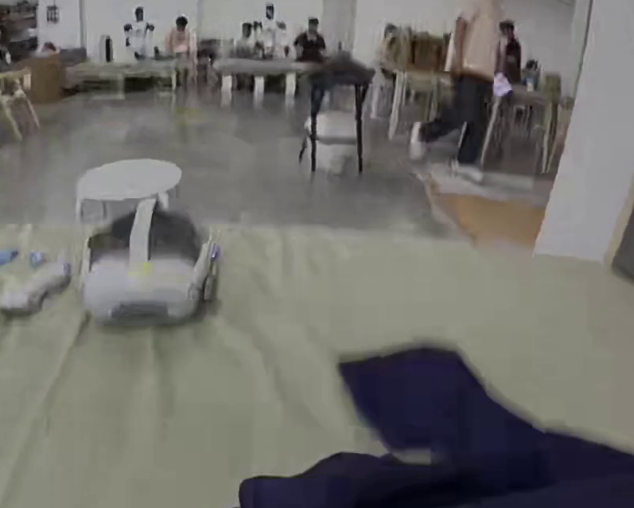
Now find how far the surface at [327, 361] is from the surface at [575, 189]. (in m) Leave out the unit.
1.08
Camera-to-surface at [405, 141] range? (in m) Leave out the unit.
4.23
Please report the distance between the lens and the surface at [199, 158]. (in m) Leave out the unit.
3.20
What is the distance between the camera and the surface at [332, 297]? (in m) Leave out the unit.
0.70
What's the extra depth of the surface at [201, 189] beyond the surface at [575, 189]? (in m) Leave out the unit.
1.38
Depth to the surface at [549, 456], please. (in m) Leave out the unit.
0.42
